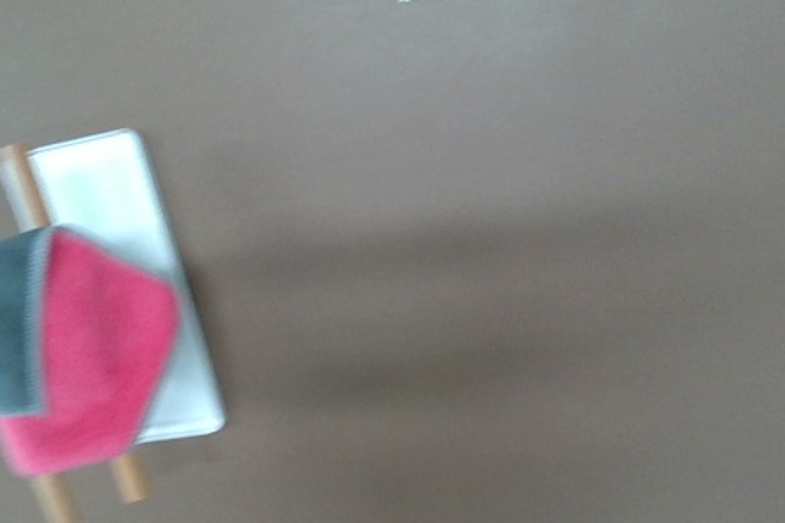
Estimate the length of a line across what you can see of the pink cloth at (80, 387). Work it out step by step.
Physical size ≈ 13.9 cm
Edges: (53, 470), (123, 262)
Apparent size = √((123 - 53)² + (470 - 262)²) = 219 px
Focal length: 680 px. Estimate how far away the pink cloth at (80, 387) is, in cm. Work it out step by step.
Depth = focal length × physical size / apparent size = 680 × 13.9 / 219 = 43.2 cm
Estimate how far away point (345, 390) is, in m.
0.534
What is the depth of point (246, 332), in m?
0.527
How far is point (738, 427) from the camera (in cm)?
50.7
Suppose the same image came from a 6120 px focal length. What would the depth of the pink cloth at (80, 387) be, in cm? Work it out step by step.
Depth = focal length × physical size / apparent size = 6120 × 13.9 / 219 = 388.4 cm
